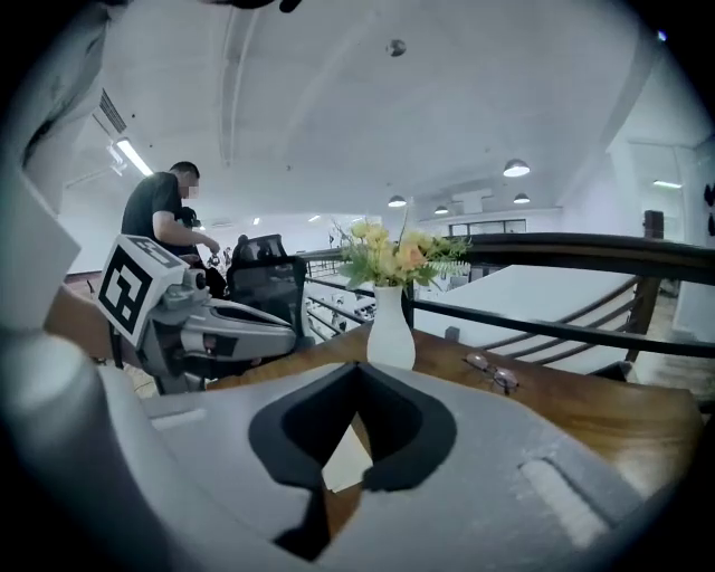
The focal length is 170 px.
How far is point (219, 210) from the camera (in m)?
2.93
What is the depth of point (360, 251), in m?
0.29
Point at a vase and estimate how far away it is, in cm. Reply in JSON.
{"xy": [391, 344], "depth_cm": 29.9}
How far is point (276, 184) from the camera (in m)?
3.31
